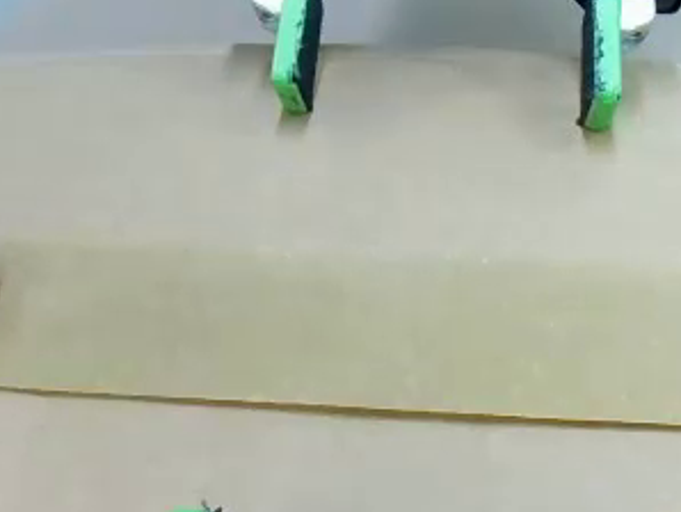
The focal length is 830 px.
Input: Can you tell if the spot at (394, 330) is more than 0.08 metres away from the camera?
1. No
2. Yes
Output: 2
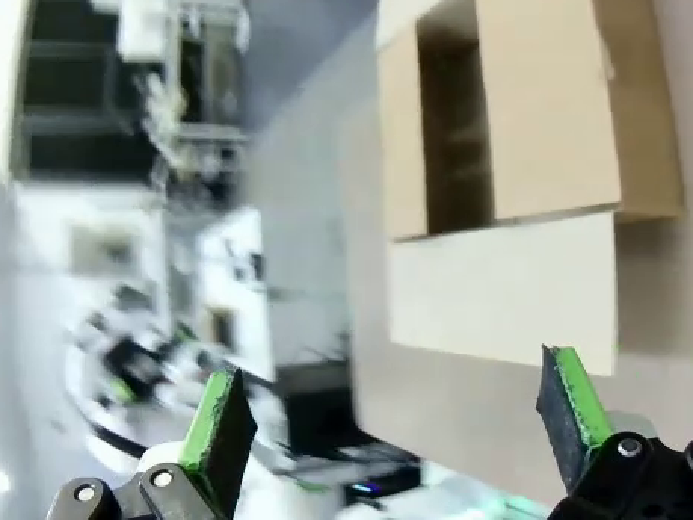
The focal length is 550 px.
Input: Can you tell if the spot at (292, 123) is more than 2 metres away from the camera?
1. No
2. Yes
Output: 2
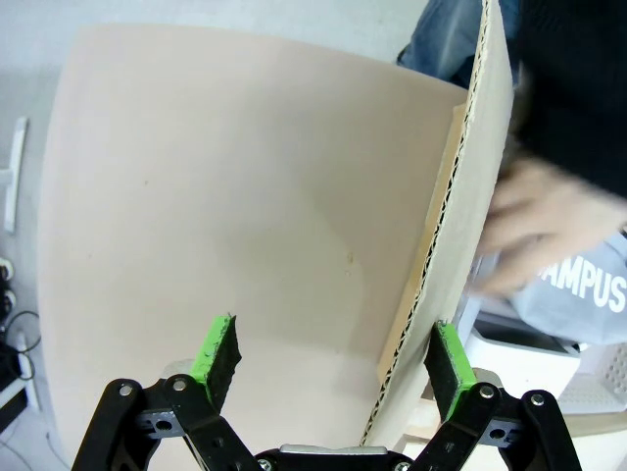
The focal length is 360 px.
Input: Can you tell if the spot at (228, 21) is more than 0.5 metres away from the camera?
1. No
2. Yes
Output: 2
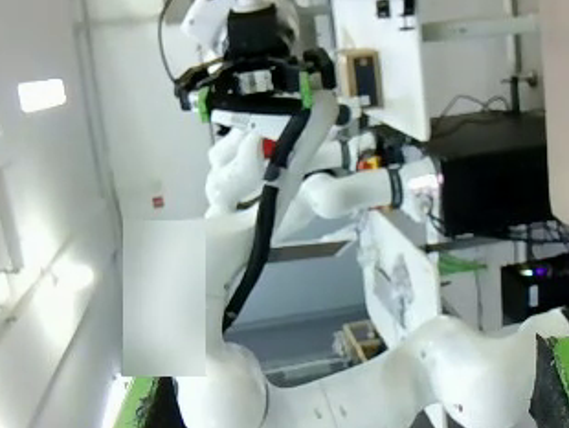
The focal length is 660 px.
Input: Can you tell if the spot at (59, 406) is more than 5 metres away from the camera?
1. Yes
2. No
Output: 2
